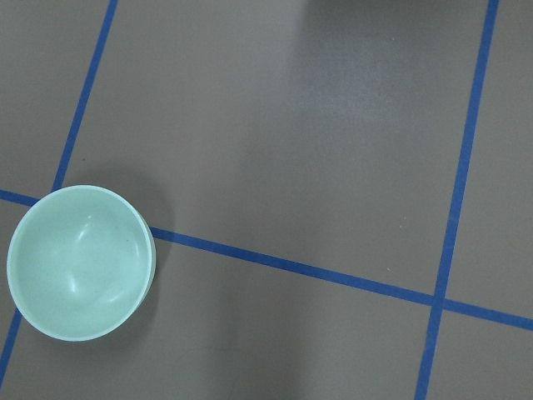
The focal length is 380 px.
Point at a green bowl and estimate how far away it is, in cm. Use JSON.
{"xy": [82, 252], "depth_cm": 38.5}
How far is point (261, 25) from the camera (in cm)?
40.7
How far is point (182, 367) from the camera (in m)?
0.375
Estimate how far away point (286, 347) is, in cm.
36.9
